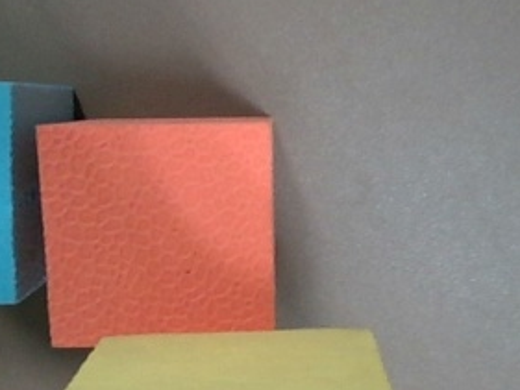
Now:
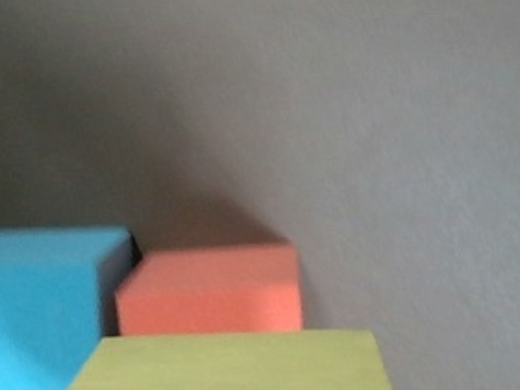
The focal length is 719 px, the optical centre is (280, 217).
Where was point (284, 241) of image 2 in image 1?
[258, 112]
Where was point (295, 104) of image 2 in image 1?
out of view
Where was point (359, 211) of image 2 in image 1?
[352, 83]
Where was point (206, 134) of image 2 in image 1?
out of view
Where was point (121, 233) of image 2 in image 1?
[59, 88]
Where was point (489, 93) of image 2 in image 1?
out of view
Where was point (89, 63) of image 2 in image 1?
out of view
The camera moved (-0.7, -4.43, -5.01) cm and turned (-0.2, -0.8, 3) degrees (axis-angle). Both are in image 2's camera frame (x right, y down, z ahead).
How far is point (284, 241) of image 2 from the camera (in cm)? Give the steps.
In image 1: (258, 112)
Lens distortion: small
With the camera's turn undone = (258, 112) rotated by (0.2, 0.8, -3) degrees = (263, 111)
Parallax in y = 111 - 241 = -130 px
Pixels from centre = 111 - 217 = -106 px
Depth = (focal length * move down - pixels from centre * move ahead) / parallax = (719 * (-4.43) - (-106) * (-5.01)) / (-130) = (-3185.17 - 531.06) / (-130) = -3716.23 / (-130) = 28.6 cm
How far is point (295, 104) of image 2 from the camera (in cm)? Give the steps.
In image 1: out of view, so can't triangulate
Estimated depth: about 27.9 cm
